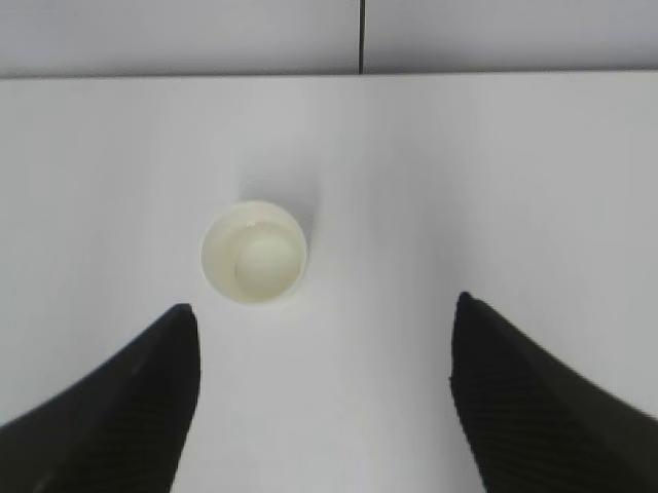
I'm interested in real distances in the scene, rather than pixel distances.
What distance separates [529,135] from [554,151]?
2.6cm

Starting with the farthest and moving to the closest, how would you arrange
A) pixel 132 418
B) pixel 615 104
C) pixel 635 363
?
pixel 615 104
pixel 635 363
pixel 132 418

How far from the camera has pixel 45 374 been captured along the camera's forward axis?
0.415m

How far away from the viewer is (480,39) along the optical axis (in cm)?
45.2

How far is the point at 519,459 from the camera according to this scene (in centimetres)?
8.9

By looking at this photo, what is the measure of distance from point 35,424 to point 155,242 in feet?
1.264

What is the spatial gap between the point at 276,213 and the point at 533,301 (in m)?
0.224

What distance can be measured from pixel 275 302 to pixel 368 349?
0.086 m

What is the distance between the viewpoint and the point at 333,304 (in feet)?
1.385

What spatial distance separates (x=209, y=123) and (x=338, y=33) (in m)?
0.143

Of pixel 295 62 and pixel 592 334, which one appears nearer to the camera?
pixel 592 334

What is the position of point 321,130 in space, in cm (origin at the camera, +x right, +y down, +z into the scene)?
(-0.9, -9.0, 46.5)

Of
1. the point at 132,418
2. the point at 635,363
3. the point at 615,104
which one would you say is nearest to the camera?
the point at 132,418

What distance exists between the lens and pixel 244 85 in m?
0.480

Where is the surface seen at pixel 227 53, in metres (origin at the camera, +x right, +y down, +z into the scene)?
(-0.095, -0.159, 0.463)

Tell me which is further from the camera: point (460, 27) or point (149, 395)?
point (460, 27)

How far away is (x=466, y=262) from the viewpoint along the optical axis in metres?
0.427

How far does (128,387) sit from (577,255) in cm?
41.6

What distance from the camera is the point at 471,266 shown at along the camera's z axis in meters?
0.425

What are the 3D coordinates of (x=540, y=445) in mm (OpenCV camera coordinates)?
(34, 36, 83)

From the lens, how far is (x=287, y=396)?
1.326 ft

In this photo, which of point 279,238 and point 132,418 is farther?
point 279,238

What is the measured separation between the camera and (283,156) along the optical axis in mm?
459
